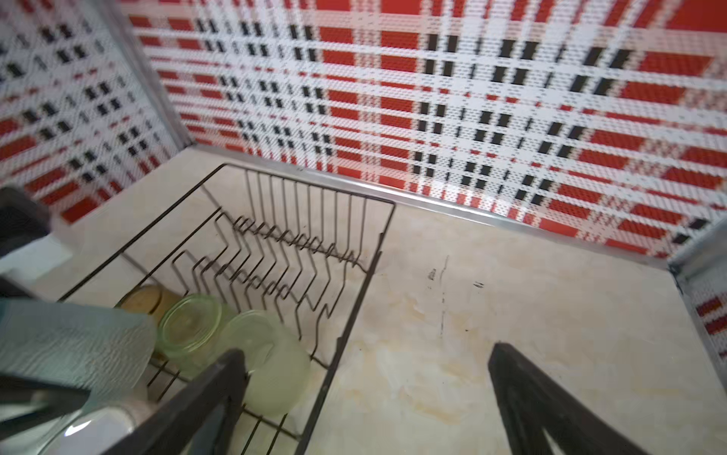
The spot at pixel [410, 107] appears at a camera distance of 19.3 inches.
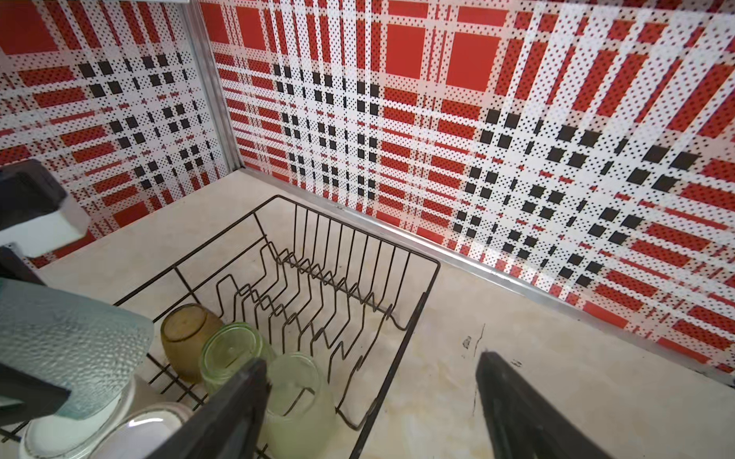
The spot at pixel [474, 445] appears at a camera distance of 13.1 inches.
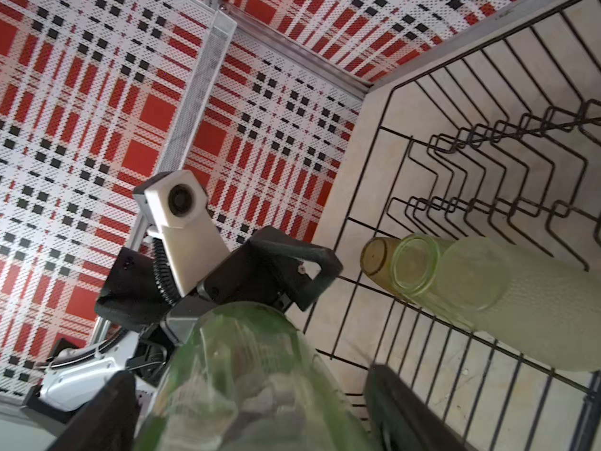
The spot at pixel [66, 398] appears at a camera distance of 14.9 inches.
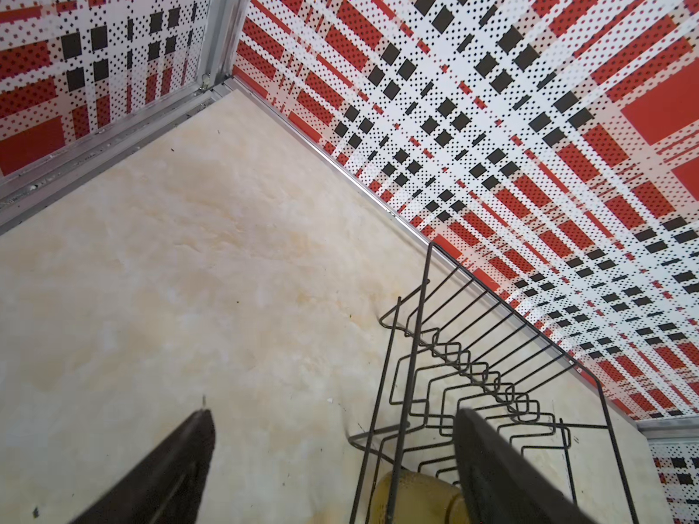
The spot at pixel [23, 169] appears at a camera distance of 11.4 inches.
